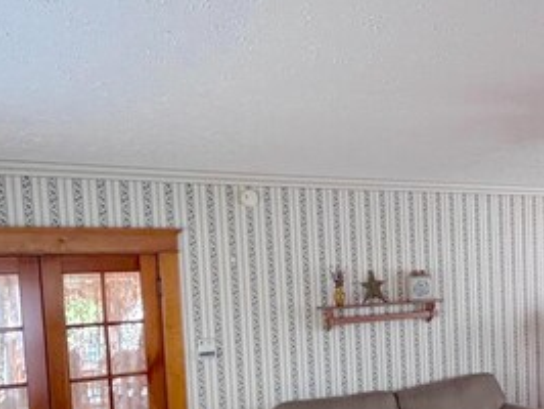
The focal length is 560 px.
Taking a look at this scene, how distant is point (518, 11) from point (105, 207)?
274 cm

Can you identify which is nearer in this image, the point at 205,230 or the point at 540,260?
the point at 205,230

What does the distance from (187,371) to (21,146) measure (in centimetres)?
155

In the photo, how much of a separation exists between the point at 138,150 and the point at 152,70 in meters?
1.19

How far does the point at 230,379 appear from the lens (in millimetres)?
3702

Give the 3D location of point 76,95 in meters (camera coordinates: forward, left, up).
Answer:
(2.44, 0.71, 0.38)

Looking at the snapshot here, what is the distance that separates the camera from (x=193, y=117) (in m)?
2.71

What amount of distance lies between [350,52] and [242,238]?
2.12 meters

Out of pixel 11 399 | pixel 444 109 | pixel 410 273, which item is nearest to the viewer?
pixel 444 109

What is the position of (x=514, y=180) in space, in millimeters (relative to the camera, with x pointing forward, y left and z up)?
(4264, -1935, 189)

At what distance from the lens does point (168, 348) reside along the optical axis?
11.8 ft

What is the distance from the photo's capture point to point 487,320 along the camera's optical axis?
4309 millimetres

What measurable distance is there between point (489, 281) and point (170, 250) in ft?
8.29

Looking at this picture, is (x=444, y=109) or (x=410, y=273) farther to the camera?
(x=410, y=273)

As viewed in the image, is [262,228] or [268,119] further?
[262,228]

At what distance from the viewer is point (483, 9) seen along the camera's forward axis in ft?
5.31

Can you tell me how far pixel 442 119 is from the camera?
268 cm

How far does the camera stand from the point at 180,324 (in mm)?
3640

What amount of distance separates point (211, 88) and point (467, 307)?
2.92 metres

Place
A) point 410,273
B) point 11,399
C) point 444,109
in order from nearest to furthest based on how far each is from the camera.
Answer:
point 444,109, point 11,399, point 410,273

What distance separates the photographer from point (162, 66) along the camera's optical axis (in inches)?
83.7

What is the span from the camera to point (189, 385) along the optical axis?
361cm

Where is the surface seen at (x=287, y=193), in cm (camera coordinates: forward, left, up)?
(402, -13, 5)
